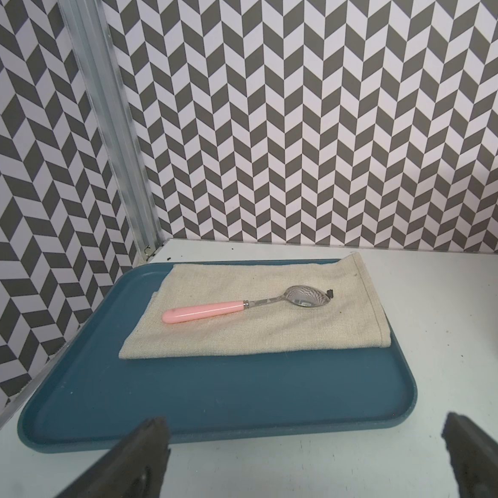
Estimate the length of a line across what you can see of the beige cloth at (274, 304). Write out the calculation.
Actual size ~ 26.5 cm
Edges: (145, 312), (378, 299)
Apparent size = sqrt((378 - 145)**2 + (312 - 299)**2) = 233 px
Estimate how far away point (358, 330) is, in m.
0.289
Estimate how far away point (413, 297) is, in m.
0.367
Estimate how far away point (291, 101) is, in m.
0.410
